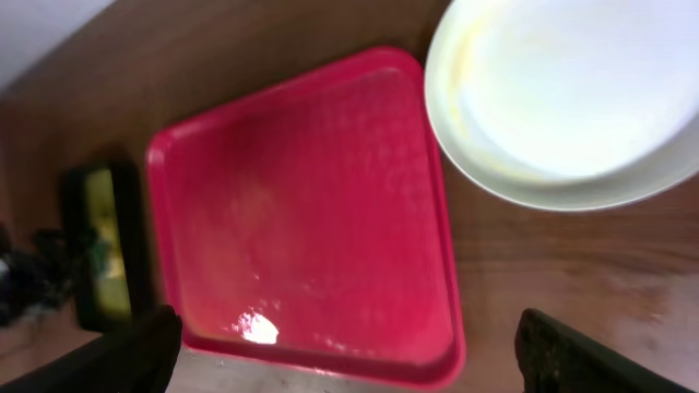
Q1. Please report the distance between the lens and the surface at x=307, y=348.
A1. ~39.0 centimeters

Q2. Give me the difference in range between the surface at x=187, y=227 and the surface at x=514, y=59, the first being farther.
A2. ~22.3 centimeters

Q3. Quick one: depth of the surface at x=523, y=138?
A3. ~26.6 centimeters

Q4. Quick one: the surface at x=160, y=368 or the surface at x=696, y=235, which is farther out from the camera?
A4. the surface at x=696, y=235

